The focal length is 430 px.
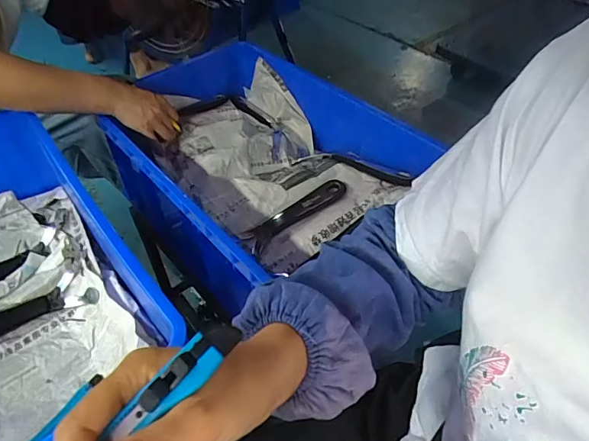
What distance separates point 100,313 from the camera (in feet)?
1.800

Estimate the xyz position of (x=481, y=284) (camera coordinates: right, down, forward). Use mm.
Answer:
(116, 40, 276)

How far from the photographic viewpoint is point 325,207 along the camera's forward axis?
0.651 metres

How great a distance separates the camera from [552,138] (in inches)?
9.14

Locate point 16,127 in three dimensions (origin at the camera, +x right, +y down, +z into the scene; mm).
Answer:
(-432, -145, 635)

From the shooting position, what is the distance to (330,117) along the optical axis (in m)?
0.747

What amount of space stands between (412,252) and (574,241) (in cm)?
13.6

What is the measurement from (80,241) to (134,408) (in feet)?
1.649

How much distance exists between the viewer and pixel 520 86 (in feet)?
0.864

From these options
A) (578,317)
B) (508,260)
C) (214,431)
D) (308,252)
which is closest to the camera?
(214,431)

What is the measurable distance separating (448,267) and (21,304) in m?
0.569

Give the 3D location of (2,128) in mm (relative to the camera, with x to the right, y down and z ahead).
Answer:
(-450, -142, 630)

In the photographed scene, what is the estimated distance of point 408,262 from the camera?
36.0 cm

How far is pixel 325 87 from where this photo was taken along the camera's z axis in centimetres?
72.0

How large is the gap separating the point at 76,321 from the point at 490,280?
0.522 meters

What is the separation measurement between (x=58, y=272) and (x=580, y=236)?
625 millimetres

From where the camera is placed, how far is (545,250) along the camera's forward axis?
0.241 meters

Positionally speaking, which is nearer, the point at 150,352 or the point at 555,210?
the point at 150,352

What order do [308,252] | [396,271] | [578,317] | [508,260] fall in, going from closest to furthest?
[578,317]
[508,260]
[396,271]
[308,252]

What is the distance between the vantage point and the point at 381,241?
1.198 ft

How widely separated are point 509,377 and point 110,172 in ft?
3.034

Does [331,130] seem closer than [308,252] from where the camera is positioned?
No

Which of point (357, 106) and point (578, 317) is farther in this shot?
point (357, 106)
